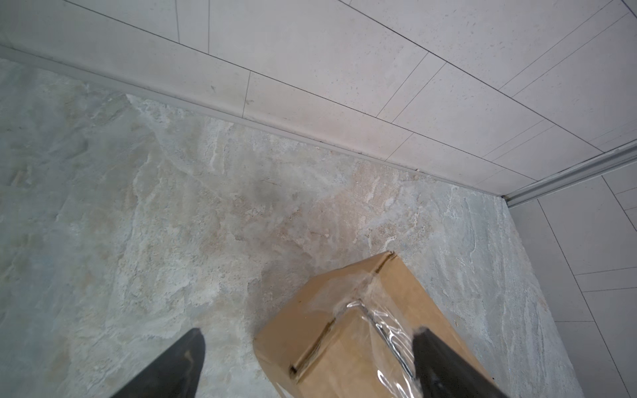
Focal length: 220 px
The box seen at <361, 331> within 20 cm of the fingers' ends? Yes
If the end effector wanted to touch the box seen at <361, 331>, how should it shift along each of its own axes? 3.9 cm to the right; 5.3 cm down; 4.3 cm forward
